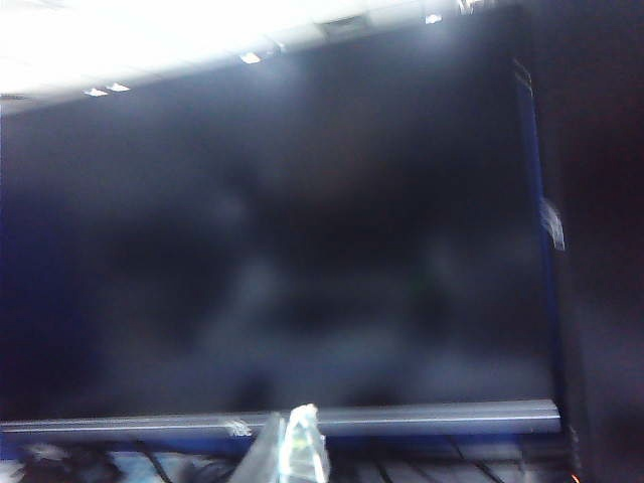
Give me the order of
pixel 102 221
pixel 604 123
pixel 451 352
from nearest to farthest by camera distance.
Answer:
pixel 604 123
pixel 451 352
pixel 102 221

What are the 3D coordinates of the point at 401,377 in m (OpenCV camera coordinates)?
(0.070, 0.131, 0.434)

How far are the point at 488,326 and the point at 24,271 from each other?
0.479 m

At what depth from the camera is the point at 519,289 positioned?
40.2 cm

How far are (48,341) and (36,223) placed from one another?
0.432 feet

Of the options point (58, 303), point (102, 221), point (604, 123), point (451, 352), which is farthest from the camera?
point (58, 303)

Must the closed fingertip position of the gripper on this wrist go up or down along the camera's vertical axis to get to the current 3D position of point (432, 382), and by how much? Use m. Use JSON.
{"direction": "down", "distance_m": 0.097}

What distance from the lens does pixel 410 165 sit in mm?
397

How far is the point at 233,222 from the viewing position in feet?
1.434

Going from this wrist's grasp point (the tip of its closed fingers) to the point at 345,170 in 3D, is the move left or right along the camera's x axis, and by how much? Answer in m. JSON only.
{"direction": "right", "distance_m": 0.025}

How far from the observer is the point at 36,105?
454 mm

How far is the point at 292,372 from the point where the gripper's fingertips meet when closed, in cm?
37.3

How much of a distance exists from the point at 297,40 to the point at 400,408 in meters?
0.349

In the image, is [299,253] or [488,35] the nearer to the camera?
[488,35]

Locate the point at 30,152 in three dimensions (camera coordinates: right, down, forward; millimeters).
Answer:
(-300, -89, 465)

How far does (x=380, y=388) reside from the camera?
440mm

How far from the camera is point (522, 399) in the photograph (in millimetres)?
417

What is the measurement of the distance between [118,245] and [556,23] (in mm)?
439

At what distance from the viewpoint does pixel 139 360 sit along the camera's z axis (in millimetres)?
488

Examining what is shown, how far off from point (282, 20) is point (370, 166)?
0.455ft

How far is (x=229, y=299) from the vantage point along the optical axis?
453 millimetres

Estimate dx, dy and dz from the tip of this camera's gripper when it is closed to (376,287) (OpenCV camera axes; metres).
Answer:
(0.054, 0.007, 0.328)

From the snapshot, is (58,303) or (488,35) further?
(58,303)

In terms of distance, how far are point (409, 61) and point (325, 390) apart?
12.33 inches

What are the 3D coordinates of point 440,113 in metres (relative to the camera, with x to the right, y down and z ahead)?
(0.094, -0.106, 0.384)

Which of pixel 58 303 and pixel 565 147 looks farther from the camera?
pixel 58 303

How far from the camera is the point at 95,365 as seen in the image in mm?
501
